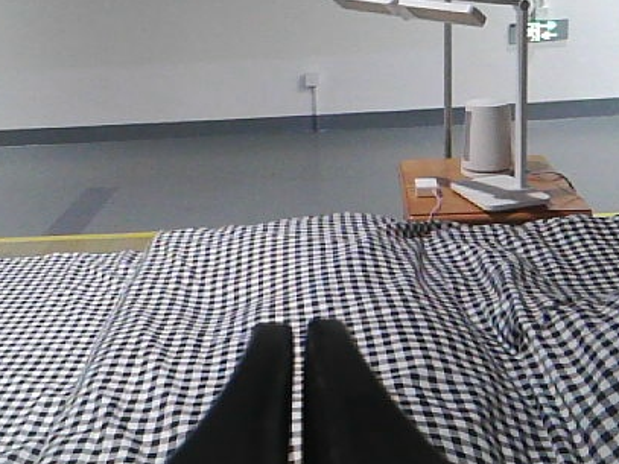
camera range to pixel x=241, y=253:
131 centimetres
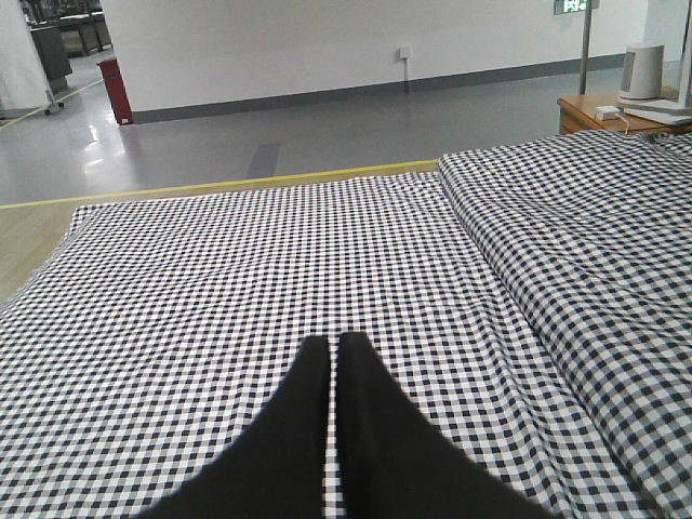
camera range to pixel x=532, y=220:
100 centimetres
